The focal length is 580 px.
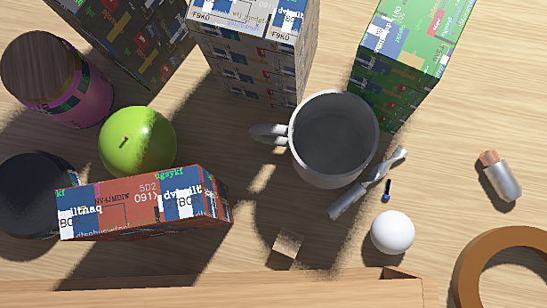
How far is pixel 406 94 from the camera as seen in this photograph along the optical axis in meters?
0.429

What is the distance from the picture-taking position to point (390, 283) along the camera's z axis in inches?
14.21

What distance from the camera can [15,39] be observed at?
47.8 centimetres

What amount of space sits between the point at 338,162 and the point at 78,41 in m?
0.293

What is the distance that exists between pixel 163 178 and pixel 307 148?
195 millimetres

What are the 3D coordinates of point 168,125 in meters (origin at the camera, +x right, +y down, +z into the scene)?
(-0.097, -0.027, 0.532)

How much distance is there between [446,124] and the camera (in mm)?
561

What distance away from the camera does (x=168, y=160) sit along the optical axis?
0.528 meters

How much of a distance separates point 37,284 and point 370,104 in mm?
355

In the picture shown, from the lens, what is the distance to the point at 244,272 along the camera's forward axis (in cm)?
54.1

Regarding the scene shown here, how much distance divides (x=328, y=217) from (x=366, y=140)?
8.3 cm

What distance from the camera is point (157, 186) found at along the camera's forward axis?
400 millimetres

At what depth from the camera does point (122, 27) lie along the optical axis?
0.435 m

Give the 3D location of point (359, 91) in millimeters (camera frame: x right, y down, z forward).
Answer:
(70, -51, 474)
